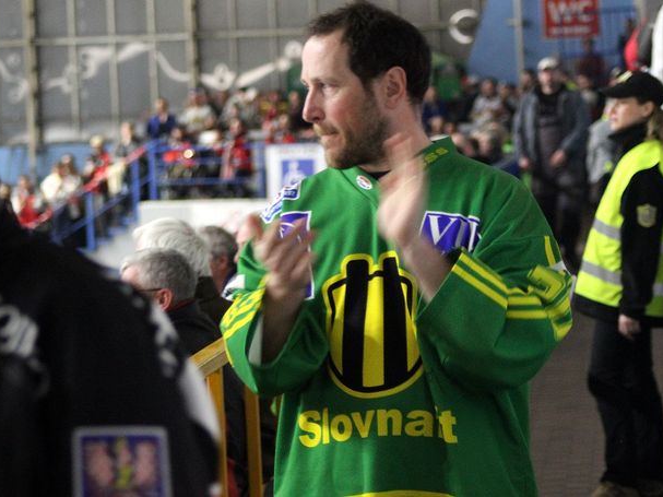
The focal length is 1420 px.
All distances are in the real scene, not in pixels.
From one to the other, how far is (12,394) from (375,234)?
1483 mm

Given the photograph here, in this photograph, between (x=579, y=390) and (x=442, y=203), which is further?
(x=579, y=390)

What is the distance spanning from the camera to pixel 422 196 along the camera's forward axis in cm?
251

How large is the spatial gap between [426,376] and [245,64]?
1114 inches

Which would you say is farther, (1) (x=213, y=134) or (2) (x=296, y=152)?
(1) (x=213, y=134)

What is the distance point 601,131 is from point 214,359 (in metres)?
10.0

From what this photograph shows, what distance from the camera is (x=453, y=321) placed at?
260 centimetres

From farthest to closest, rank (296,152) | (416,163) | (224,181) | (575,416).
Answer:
1. (224,181)
2. (296,152)
3. (575,416)
4. (416,163)

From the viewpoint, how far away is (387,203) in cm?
253

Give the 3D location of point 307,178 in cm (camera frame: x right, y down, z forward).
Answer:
(-5, -14, 291)

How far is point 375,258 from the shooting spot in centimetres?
280

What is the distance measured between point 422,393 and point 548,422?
594cm

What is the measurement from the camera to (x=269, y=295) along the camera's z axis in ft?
8.71

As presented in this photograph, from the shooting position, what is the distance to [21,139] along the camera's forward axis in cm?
3159

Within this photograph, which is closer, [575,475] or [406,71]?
[406,71]

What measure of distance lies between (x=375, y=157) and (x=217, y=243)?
3.89 metres

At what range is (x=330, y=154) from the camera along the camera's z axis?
111 inches

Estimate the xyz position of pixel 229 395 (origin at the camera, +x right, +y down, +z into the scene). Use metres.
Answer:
(-0.32, 0.46, 4.44)

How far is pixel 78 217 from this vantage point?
22774mm

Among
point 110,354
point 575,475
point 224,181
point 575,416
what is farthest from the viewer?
point 224,181

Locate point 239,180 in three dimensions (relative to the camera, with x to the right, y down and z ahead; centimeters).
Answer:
(-135, -100, 2102)

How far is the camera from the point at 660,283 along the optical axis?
622 cm

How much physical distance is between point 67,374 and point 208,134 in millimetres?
22280
